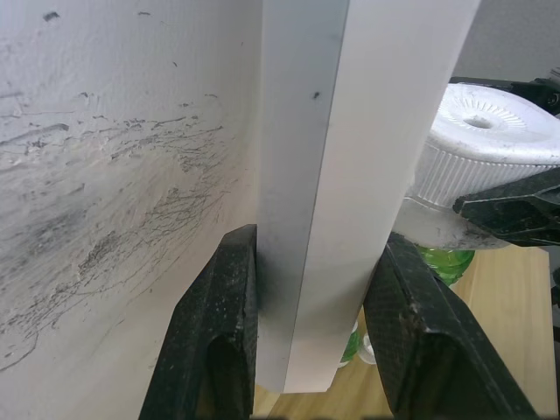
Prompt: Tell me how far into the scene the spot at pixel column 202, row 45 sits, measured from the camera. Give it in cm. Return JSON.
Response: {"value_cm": 15.8}

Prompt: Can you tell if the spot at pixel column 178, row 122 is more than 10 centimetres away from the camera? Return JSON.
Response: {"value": true}

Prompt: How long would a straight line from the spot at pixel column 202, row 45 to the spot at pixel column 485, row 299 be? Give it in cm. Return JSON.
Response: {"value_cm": 43.8}

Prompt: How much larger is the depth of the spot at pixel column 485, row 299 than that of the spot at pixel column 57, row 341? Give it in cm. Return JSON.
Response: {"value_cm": 25.5}

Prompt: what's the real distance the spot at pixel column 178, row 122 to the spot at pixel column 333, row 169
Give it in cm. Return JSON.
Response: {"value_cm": 12.5}

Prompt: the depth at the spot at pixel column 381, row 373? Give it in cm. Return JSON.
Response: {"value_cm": 7.4}

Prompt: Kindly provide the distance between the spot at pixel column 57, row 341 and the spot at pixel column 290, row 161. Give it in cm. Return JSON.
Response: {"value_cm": 17.0}

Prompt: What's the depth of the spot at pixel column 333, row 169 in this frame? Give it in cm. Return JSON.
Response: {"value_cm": 6.1}

